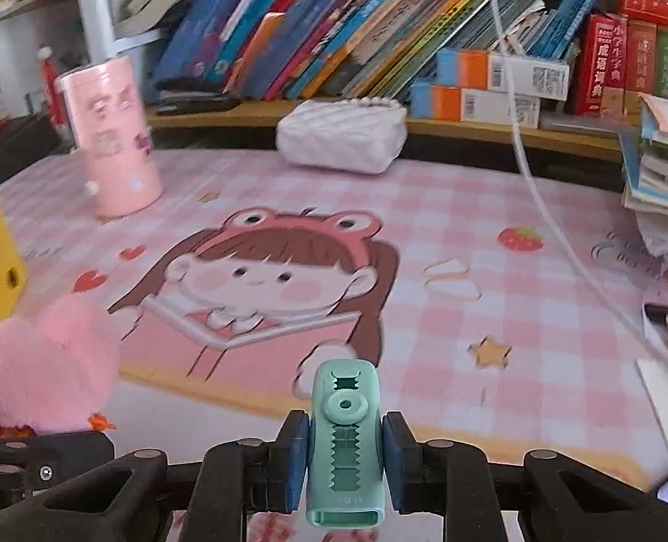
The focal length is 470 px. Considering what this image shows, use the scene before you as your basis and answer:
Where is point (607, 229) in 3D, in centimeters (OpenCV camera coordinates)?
(24.3, -4.2, 37.0)

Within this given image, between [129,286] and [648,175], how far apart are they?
39.4cm

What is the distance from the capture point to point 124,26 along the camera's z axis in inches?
22.47

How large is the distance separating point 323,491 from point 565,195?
409 mm

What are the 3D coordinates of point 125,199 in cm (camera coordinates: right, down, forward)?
(-21.2, -7.6, 44.7)

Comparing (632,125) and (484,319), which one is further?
(632,125)

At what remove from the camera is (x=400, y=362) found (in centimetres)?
26.3

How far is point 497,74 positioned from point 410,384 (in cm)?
36.5

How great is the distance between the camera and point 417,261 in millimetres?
345

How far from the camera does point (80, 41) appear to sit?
2.938 ft

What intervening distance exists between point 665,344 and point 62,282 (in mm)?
467

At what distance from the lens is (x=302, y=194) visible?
45.3 cm

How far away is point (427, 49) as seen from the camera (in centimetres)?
51.3

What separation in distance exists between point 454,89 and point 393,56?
0.105 meters

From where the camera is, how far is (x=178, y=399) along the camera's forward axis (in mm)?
251

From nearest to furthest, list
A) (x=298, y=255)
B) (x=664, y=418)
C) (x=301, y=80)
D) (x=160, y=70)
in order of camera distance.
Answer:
(x=664, y=418), (x=298, y=255), (x=301, y=80), (x=160, y=70)

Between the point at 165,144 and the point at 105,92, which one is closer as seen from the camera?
the point at 105,92

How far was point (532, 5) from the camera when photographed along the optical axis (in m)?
0.437

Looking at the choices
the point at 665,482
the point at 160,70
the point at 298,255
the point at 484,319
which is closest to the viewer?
the point at 665,482

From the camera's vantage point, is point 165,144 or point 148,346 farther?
point 165,144

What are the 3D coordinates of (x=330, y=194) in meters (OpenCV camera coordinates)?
(-0.003, -0.074, 0.449)

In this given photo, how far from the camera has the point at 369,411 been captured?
5.27 inches

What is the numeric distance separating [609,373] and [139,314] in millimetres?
313
